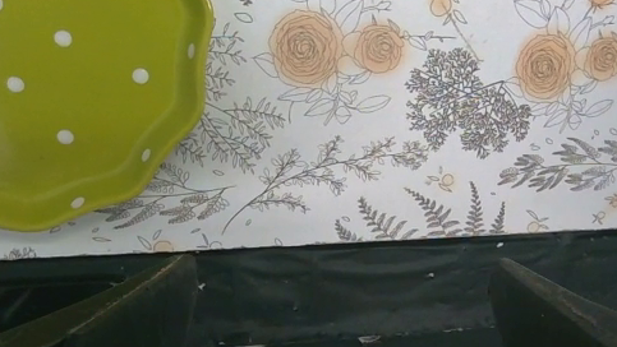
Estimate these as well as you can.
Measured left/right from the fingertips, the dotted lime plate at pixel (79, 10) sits 0.126 meters to the left.
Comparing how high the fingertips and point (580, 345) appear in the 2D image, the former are higher.
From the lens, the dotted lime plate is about 0.236 meters away.
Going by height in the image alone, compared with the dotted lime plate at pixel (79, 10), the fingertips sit lower.
